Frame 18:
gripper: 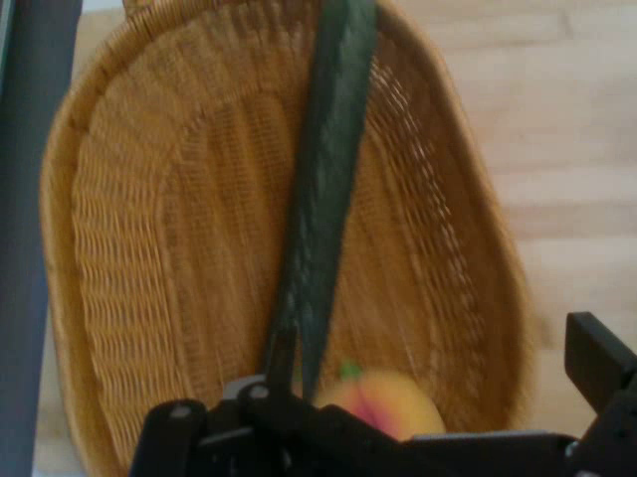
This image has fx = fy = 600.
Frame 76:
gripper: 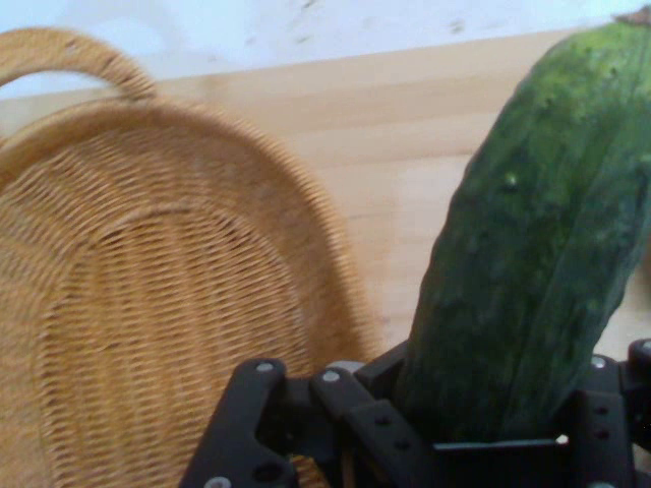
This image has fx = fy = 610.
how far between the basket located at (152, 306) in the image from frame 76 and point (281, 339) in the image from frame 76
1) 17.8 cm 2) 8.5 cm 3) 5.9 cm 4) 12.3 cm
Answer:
2
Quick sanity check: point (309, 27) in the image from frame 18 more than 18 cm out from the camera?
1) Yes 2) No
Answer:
1
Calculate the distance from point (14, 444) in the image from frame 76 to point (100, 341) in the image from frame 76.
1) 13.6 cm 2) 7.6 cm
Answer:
2
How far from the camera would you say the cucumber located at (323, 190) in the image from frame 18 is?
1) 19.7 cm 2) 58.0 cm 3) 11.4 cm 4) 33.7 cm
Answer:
4
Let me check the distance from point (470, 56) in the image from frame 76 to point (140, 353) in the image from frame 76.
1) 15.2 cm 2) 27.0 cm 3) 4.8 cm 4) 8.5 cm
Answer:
2
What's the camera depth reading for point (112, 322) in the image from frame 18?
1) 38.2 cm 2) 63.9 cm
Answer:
1
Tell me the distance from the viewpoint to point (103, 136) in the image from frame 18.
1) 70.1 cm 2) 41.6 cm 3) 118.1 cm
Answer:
2
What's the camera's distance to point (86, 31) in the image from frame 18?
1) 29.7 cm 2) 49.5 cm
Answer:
2
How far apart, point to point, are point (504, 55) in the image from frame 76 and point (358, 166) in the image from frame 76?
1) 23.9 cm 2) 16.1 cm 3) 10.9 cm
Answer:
3
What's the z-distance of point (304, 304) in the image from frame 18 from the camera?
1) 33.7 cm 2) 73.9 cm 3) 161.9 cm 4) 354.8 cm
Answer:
1
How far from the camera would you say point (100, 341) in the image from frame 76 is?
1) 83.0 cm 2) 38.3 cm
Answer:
2
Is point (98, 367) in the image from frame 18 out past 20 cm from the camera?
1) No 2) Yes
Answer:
2
